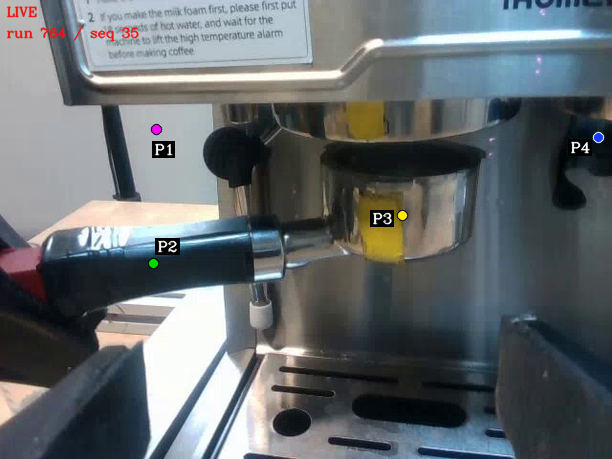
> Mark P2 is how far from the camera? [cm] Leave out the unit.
21.4
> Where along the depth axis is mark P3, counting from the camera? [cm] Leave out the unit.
21.6
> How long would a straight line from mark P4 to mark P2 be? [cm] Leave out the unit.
17.6
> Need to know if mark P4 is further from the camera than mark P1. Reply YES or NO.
NO
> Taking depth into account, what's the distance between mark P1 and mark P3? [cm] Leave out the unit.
100.2
